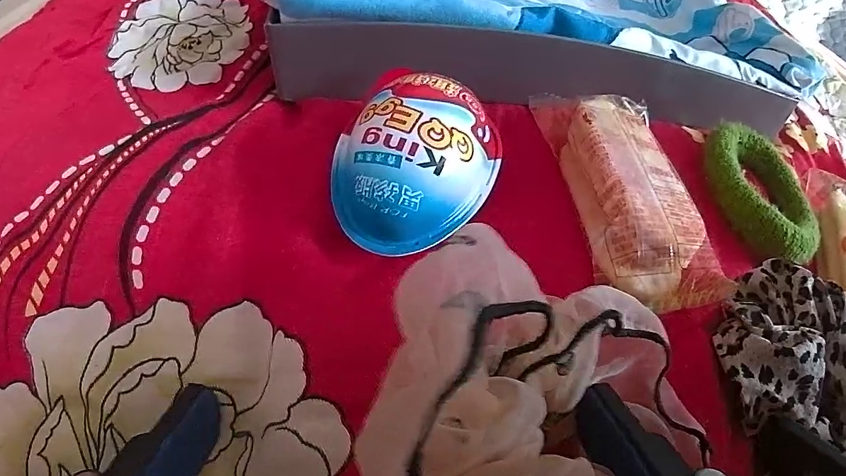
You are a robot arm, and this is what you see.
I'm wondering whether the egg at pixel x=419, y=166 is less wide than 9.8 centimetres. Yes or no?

Yes.

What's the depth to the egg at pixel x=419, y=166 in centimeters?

Along the camera's viewing axis, the egg at pixel x=419, y=166 is 12.0 centimetres out.

